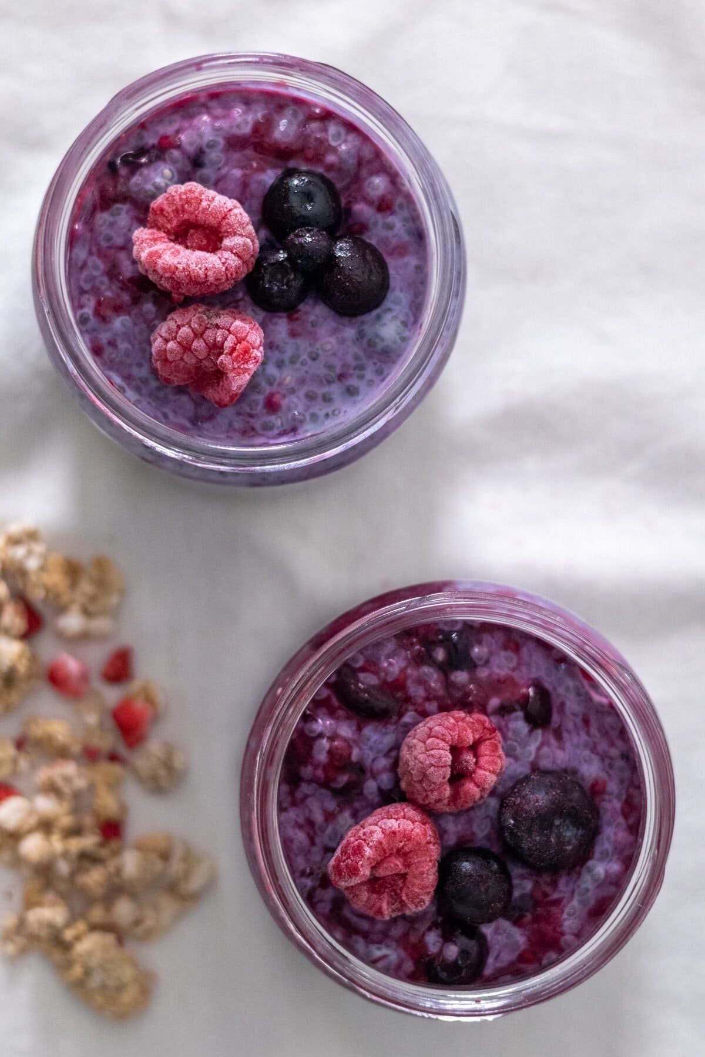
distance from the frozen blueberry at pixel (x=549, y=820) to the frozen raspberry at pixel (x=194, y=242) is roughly 5 inches
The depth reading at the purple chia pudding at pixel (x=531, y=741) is 13 inches.
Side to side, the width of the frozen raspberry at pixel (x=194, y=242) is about 1 inch.
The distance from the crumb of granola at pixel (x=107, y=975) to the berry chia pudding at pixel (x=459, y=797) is 3 inches.
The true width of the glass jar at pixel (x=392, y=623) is 3 inches.
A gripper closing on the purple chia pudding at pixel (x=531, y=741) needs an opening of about 3 inches.
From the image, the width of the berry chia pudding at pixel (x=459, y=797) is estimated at 3 inches.
